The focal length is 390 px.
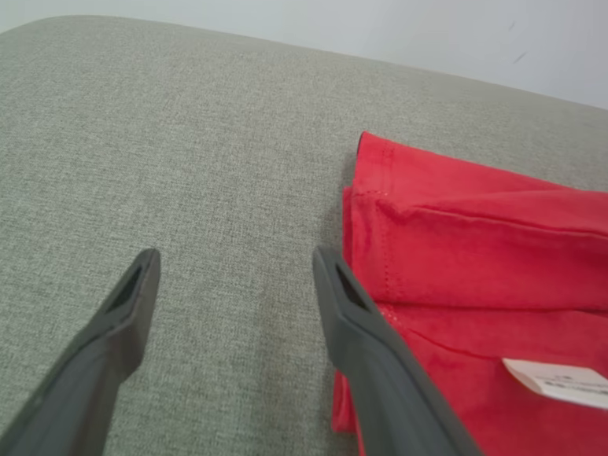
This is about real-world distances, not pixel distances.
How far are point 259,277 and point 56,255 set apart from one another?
0.277 feet

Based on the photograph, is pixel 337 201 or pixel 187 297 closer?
pixel 187 297

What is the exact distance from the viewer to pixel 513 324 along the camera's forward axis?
16.3 centimetres

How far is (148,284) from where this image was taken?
8.8cm

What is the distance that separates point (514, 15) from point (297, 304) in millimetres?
574

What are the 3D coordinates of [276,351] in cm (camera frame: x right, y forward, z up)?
(-1.0, 13.6, -4.6)

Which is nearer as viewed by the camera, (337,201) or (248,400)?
(248,400)

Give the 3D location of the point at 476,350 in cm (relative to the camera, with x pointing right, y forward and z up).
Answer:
(6.3, 15.0, -4.6)

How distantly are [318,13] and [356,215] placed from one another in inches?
18.40

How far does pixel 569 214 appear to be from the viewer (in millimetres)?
186

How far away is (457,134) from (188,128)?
0.576ft

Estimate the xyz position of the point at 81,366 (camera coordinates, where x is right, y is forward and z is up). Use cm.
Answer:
(-4.1, 6.2, -2.6)

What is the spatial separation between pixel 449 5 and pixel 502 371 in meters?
0.535

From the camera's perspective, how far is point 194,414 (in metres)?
0.116

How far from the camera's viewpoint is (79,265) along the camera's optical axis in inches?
5.40

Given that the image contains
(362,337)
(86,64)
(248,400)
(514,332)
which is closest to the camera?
(362,337)

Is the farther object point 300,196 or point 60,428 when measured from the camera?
point 300,196

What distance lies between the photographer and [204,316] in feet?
0.452

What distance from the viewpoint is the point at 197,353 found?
128mm

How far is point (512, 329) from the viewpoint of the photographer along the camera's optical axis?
16.0 centimetres

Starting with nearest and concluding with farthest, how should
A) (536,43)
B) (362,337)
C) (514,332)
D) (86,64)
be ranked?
1. (362,337)
2. (514,332)
3. (86,64)
4. (536,43)

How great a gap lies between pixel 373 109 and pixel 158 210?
17.4 cm

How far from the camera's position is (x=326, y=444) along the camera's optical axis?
121 mm
